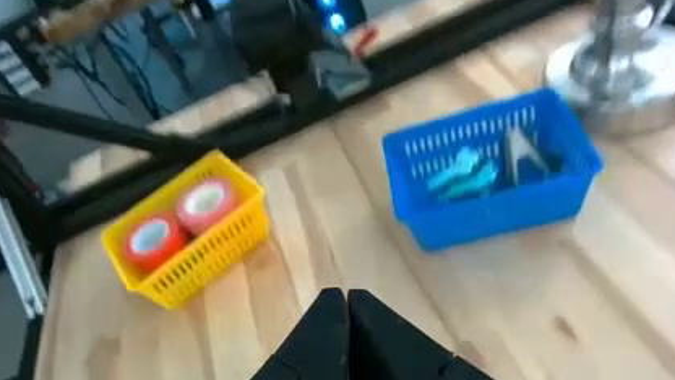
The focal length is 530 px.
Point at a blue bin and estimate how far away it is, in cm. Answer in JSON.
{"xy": [502, 210], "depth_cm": 40.7}
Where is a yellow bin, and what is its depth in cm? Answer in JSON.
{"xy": [202, 263], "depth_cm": 49.9}
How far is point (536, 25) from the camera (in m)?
0.62
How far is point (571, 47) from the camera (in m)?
0.51
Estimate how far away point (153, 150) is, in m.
0.61
